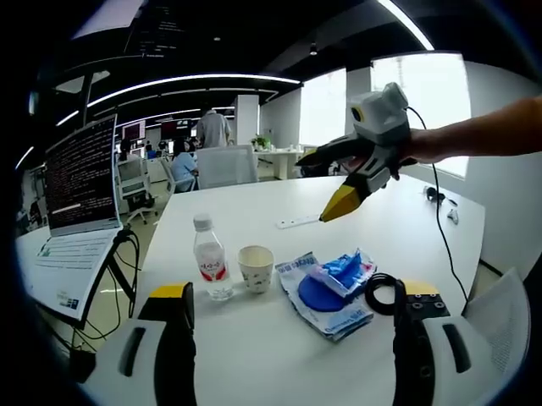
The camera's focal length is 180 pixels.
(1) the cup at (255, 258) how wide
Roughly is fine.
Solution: About 6 centimeters, judging by the image.
